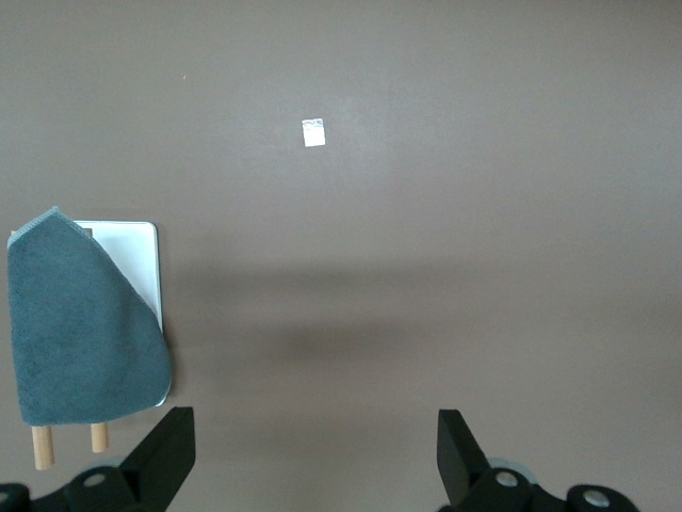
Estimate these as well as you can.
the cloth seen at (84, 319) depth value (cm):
41.0
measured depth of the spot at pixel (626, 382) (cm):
55.6
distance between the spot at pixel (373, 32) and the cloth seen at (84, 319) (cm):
44.4
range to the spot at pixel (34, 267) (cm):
37.8
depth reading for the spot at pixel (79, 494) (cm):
9.8
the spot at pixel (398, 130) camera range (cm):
49.8
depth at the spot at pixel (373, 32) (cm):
48.0
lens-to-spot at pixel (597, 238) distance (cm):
52.4
